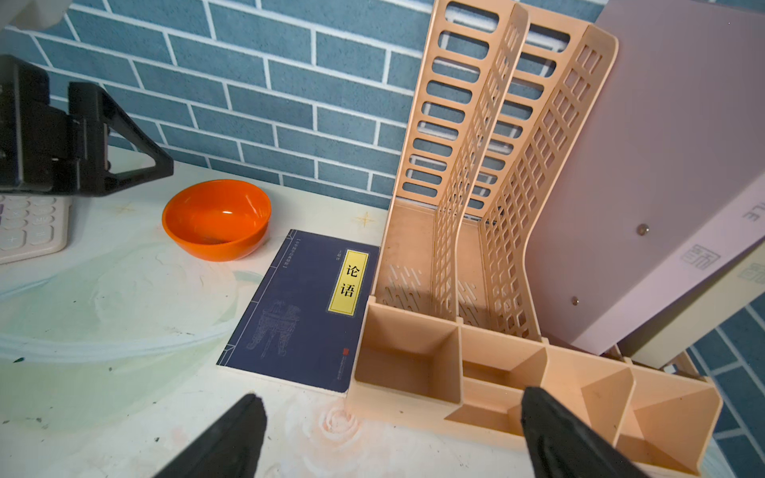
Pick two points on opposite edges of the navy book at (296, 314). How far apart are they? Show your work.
Physical size ~ 18.2 cm
Edges: (282, 379), (315, 234)
Apparent size = sqrt((315 - 282)**2 + (379 - 234)**2) = 149 px
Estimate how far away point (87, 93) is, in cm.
16.5
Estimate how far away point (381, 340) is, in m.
0.278
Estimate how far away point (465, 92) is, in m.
0.355
